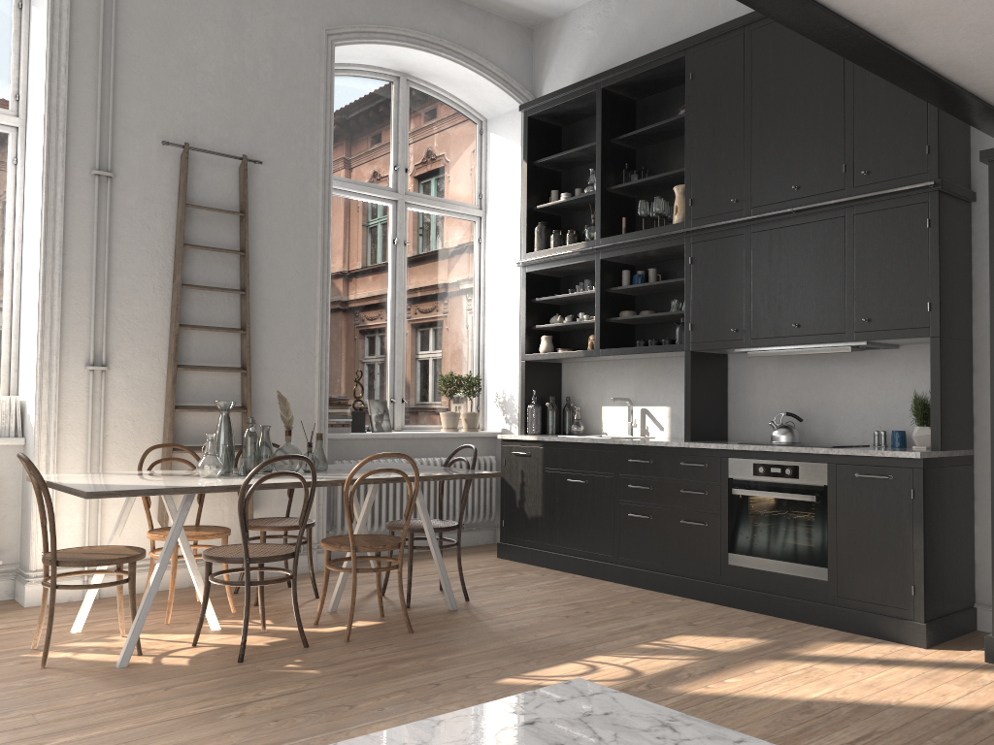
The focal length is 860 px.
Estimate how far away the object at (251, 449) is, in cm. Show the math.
Edge pixels: (252, 417), (247, 475)
Real span ≈ 30.7 cm
Span in the image = sqrt((252 - 247)^2 + (475 - 417)^2) = 58 px
Distance from the camera = focal length * real span / span in the image = 860 * 30.7 / 58 = 455.2 cm
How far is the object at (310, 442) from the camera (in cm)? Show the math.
Edge pixels: (313, 425), (316, 471)
Real span ≈ 25.4 cm
Span in the image = sqrt((316 - 313)^2 + (471 - 425)^2) = 46 px
Distance from the camera = focal length * real span / span in the image = 860 * 25.4 / 46 = 474.9 cm
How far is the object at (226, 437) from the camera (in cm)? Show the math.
Edge pixels: (224, 401), (225, 474)
Real span ≈ 39.0 cm
Span in the image = sqrt((225 - 224)^2 + (474 - 401)^2) = 73 px
Distance from the camera = focal length * real span / span in the image = 860 * 39.0 / 73 = 459.5 cm
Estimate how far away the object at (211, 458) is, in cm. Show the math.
Edge pixels: (209, 434), (209, 477)
Real span ≈ 21.6 cm
Span in the image = 477 - 434 = 43 px
Distance from the camera = focal length * real span / span in the image = 860 * 21.6 / 43 = 432.0 cm
